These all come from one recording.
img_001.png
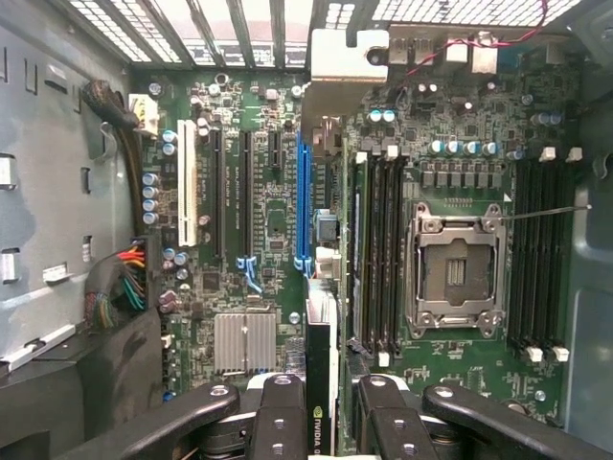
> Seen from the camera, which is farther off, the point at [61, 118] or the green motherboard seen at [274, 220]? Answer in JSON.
{"answer": "green motherboard seen at [274, 220]"}
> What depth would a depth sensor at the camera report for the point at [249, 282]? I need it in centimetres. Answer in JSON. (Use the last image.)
{"answer_cm": 26.4}
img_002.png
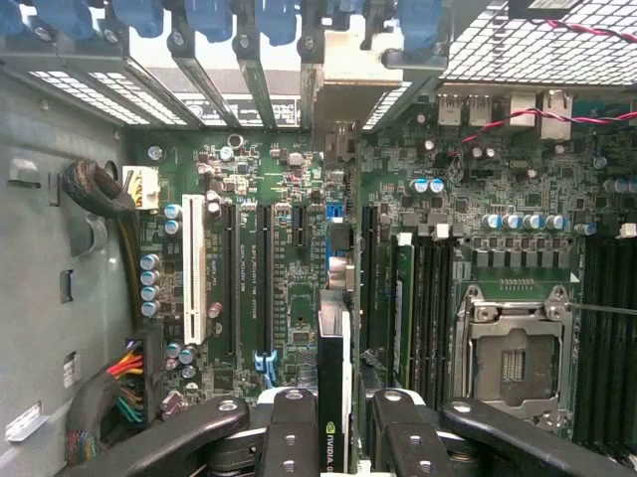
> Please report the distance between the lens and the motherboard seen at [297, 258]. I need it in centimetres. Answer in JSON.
{"answer_cm": 23.7}
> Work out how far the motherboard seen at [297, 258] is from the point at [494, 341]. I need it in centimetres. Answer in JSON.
{"answer_cm": 13.4}
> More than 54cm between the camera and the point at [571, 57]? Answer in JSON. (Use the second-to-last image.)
{"answer": false}
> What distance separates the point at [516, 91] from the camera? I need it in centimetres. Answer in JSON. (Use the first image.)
{"answer_cm": 27.6}
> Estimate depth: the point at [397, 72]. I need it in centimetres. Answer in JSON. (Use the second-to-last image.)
{"answer_cm": 26.6}
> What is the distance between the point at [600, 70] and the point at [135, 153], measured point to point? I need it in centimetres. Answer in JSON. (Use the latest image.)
{"answer_cm": 24.3}
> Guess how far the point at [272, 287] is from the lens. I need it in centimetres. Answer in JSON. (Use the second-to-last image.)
{"answer_cm": 27.8}
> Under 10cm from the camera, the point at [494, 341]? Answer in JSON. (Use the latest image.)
{"answer": false}
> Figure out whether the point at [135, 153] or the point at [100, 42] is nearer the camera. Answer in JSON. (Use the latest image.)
{"answer": "point at [100, 42]"}
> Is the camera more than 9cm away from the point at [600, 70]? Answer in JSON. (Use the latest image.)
{"answer": true}
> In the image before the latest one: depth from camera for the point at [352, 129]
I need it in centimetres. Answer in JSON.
{"answer_cm": 27.3}
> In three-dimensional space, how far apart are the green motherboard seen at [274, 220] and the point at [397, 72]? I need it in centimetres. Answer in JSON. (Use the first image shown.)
{"answer_cm": 13.7}
